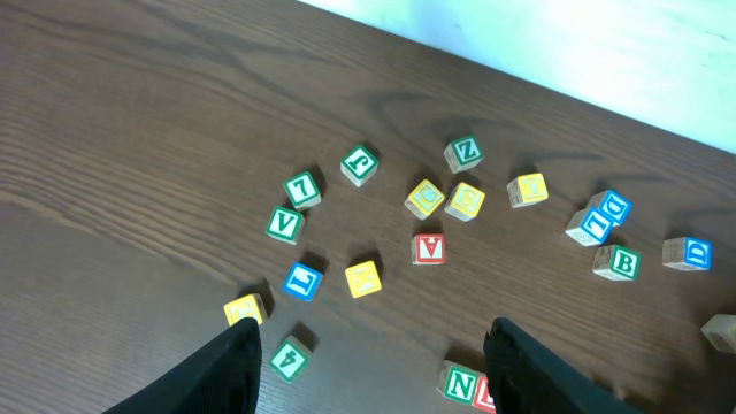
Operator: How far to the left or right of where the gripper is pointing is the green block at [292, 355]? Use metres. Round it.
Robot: 0.07 metres left.
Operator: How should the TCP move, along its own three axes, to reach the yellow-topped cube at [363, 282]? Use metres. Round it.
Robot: 0.01 metres left; 0.16 metres down; 0.23 metres forward.
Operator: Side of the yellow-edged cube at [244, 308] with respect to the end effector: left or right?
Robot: Left.
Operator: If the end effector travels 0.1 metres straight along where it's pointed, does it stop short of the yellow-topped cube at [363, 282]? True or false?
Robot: True.
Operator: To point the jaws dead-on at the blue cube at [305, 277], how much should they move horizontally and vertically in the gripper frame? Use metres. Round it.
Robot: 0.06 metres left; 0.15 metres down.
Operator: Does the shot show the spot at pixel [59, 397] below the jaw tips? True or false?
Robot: True.
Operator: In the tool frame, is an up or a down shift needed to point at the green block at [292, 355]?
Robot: Down.
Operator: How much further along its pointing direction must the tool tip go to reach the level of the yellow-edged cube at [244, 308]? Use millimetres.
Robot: 210 millimetres.
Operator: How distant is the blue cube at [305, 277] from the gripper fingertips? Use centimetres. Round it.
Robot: 29 centimetres.
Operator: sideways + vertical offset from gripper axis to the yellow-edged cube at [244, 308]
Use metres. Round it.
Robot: 0.12 metres left; 0.18 metres down.
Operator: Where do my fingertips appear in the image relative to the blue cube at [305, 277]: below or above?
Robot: Below.
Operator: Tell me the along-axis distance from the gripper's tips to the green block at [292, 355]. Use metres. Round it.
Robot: 0.19 metres.
